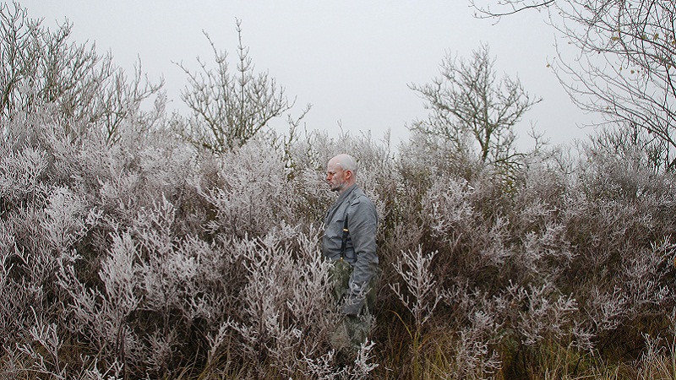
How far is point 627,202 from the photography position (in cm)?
642

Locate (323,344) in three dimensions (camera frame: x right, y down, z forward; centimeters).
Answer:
(-11, 113, 355)

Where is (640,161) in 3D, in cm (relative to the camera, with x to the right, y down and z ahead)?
(479, -45, 768)

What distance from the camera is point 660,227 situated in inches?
245

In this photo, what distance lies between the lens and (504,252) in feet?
14.9

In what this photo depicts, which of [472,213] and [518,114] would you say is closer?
[472,213]

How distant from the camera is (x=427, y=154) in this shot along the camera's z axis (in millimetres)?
6359

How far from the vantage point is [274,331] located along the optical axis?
3176mm

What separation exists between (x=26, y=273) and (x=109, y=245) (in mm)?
652

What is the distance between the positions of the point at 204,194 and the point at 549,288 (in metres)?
3.29

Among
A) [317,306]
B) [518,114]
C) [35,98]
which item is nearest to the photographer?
[317,306]

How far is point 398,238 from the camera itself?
4492mm

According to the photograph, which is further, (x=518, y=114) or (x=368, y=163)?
(x=518, y=114)

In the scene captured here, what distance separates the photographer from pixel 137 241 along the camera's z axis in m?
4.35

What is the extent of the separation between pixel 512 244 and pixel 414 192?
1114mm

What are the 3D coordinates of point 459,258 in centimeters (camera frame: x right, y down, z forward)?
(112, 64, 450)

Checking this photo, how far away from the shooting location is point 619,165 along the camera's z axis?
7.41 m

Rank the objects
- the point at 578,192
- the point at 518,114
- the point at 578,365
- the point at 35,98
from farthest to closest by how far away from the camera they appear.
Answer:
the point at 518,114
the point at 35,98
the point at 578,192
the point at 578,365

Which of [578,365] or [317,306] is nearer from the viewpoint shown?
[317,306]

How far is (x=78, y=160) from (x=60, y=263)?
2.11 meters

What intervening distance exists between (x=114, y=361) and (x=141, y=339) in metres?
0.22

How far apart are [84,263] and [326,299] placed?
2.37 meters

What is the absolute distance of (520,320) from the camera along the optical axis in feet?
14.8
